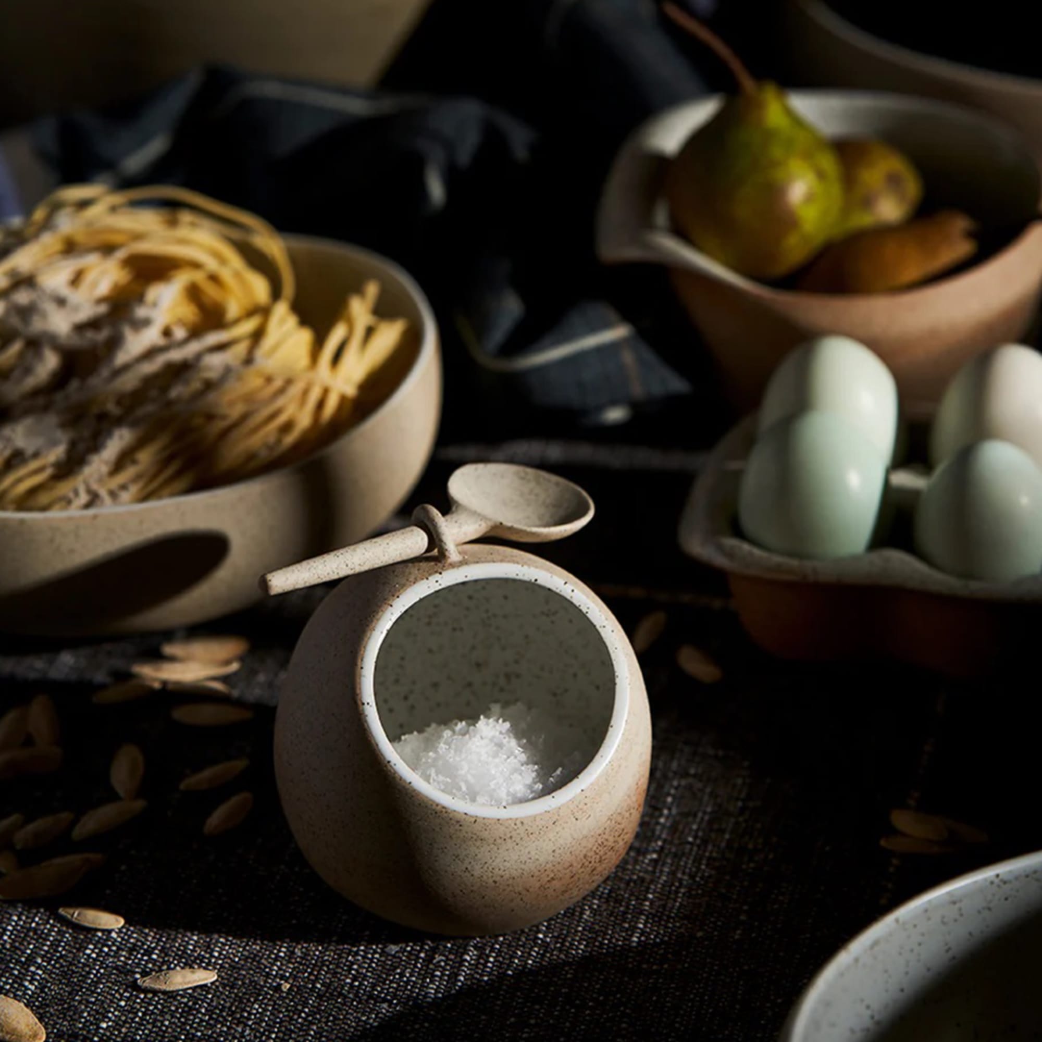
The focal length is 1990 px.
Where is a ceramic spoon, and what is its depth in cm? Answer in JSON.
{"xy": [467, 522], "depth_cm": 55.7}
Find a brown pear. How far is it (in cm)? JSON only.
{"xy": [894, 255], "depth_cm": 70.1}
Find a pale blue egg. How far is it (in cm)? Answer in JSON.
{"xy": [811, 487], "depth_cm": 60.6}
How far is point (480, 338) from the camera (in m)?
0.752
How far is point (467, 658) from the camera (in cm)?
59.1
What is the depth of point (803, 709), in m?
0.632
